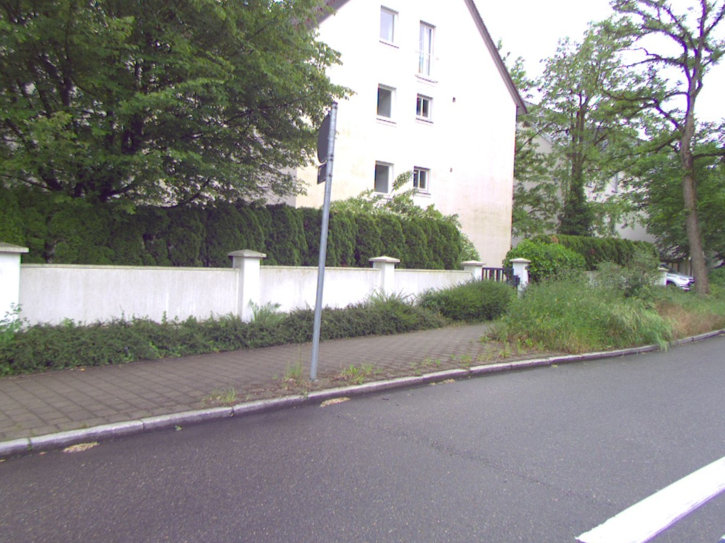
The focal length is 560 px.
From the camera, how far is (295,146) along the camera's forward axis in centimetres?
984

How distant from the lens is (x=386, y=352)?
27.8 ft

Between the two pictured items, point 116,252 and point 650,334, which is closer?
point 116,252

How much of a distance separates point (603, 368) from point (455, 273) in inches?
253

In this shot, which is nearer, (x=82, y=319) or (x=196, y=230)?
(x=82, y=319)

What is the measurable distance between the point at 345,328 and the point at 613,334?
4.75m

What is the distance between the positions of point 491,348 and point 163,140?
6.49 m

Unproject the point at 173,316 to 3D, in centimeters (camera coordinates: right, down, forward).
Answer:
(-299, 69, 852)

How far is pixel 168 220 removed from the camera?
8856mm

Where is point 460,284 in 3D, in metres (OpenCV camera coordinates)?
(2.36, 0.31, 14.07)

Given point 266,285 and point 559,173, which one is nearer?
point 266,285

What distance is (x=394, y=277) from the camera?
12.6 metres

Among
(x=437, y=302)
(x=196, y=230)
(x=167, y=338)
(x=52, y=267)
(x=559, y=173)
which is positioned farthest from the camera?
(x=559, y=173)

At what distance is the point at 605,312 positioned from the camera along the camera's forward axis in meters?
10.5

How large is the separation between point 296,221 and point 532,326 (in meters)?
4.74

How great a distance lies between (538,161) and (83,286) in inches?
1364

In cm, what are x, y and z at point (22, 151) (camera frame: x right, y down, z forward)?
(-463, -157, 706)

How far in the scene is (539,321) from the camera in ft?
33.0

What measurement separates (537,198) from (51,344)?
96.0ft

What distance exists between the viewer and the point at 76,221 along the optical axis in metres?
7.70

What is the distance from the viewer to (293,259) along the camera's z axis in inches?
427

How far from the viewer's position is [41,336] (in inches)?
256

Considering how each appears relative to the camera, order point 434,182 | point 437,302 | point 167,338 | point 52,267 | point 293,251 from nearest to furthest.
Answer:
point 52,267
point 167,338
point 293,251
point 437,302
point 434,182
